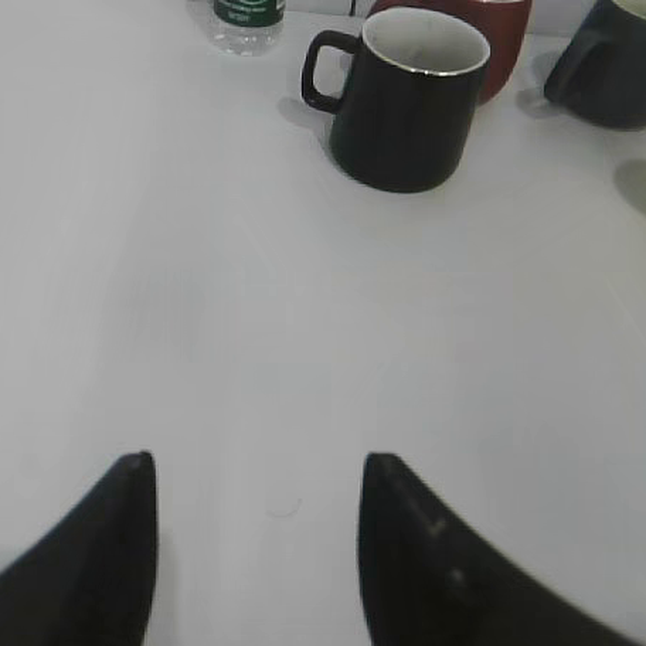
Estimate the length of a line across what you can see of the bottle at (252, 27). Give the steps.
Actual size ~ 5.6 cm
Endpoints: (213, 27), (281, 27)
Size in the image = 281 - 213 = 68 px
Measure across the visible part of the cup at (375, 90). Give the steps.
Actual size ~ 11.6 cm
Endpoints: (303, 70), (473, 118)
Size in the image = sqrt((473 - 303)**2 + (118 - 70)**2) = 177 px
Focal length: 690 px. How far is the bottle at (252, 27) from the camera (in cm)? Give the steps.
Distance from the camera = focal length * actual size / size in the image = 690 * 5.6 / 68 = 56.8 cm
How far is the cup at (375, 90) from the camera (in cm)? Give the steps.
Distance from the camera = focal length * actual size / size in the image = 690 * 11.6 / 177 = 45.2 cm
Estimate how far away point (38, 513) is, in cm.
29.6
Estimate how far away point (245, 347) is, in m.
0.364
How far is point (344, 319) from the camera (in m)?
0.383
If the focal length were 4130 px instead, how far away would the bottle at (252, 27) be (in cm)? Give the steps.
Distance from the camera = focal length * actual size / size in the image = 4130 * 5.6 / 68 = 340.1 cm
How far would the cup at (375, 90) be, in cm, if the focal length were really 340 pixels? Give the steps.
Distance from the camera = focal length * actual size / size in the image = 340 * 11.6 / 177 = 22.3 cm
